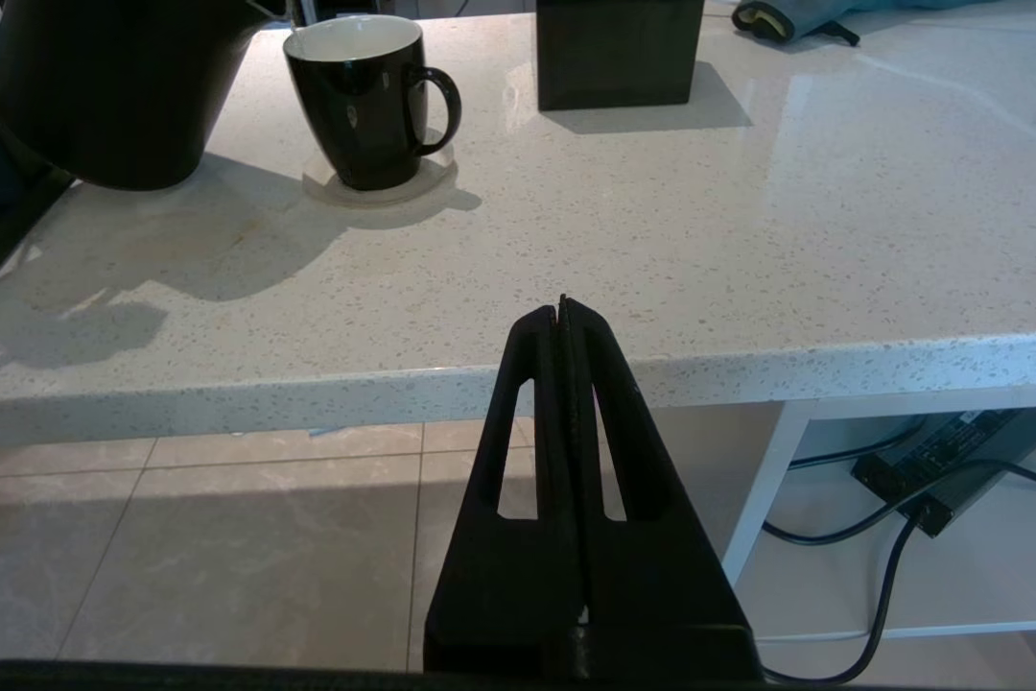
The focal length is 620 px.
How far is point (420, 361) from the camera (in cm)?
30.6
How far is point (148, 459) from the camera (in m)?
1.319
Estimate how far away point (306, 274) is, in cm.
36.5
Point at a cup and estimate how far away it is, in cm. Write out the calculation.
Position in the image: (367, 106)
Edge pixels: (306, 118), (435, 68)
Apparent span = sqrt((435 - 306)^2 + (118 - 68)^2) = 138 px
Physical span ≈ 9.0 cm
Depth = focal length * physical span / apparent span = 620 * 9.0 / 138 = 40.4 cm
